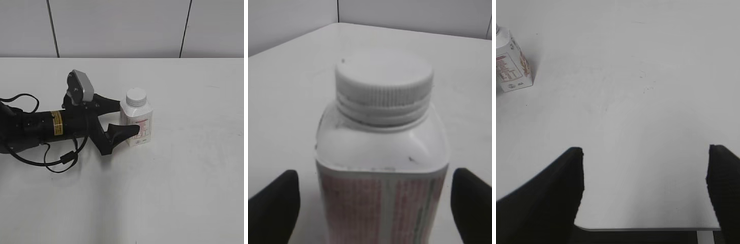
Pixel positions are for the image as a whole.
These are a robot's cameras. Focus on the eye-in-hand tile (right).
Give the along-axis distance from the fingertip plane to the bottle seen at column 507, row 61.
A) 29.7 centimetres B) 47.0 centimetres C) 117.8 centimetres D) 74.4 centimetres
A
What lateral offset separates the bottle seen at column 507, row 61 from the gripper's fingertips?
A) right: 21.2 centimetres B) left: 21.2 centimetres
B
